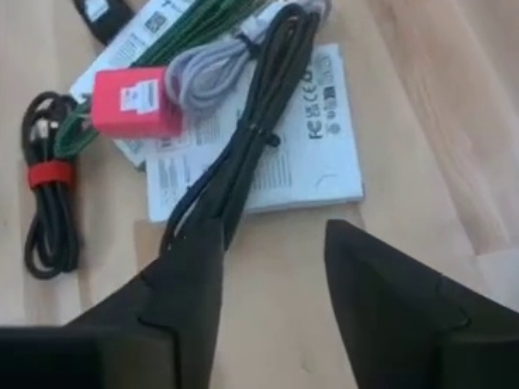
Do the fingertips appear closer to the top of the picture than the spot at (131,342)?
yes
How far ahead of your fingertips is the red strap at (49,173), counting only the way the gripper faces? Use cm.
16.7 centimeters
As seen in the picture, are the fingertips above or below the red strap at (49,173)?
below
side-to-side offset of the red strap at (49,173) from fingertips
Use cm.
left: 12.5 centimeters
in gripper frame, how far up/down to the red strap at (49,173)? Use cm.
down: 5.4 centimeters
